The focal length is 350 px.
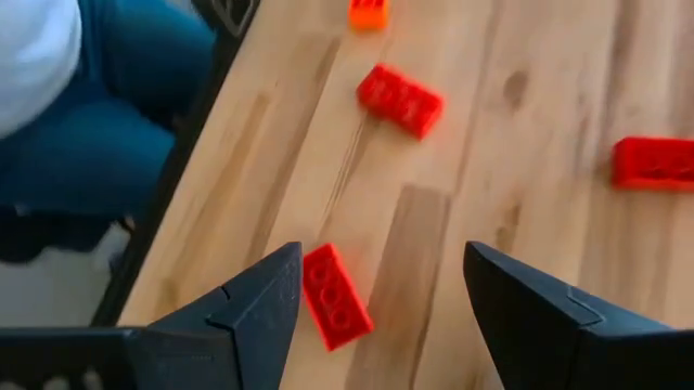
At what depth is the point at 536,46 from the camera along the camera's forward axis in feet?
0.952

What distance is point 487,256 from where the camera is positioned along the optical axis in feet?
0.302

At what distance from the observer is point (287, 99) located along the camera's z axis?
30.5 centimetres

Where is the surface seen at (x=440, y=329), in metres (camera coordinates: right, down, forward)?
(0.060, 0.090, 0.237)

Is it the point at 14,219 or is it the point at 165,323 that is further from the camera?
the point at 14,219

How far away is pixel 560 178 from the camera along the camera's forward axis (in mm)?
256

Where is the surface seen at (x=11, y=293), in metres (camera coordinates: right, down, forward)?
(-1.069, 0.301, 1.094)

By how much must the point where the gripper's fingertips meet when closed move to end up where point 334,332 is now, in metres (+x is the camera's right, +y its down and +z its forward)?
(-0.022, 0.068, 0.115)

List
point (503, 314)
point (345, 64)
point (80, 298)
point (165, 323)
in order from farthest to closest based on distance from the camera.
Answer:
point (80, 298), point (345, 64), point (503, 314), point (165, 323)

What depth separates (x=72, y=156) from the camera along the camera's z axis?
0.495 m

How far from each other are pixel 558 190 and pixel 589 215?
2.6 centimetres

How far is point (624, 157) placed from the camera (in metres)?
0.244

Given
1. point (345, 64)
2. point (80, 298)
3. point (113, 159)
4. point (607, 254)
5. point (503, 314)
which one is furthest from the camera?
point (80, 298)

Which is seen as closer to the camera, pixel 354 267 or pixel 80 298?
pixel 354 267

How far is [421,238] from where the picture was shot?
256mm

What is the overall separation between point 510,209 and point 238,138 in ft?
0.736

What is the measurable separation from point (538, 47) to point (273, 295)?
1.014ft

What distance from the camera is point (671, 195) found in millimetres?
244

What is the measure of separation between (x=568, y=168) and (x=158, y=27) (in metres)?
0.626

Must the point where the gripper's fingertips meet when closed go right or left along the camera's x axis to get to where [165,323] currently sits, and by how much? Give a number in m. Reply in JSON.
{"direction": "left", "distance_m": 0.043}

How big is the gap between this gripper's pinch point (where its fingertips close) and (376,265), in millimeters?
149

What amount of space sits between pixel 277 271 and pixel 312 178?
0.201 meters

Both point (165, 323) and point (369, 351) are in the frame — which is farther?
point (369, 351)

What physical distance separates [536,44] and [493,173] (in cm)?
12.2

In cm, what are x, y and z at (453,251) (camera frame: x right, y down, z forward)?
(7.2, 3.9, 25.1)

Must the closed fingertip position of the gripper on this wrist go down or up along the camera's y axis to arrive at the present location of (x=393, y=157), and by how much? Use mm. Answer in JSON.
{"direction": "up", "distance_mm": 49}

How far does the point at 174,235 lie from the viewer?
28.1 centimetres
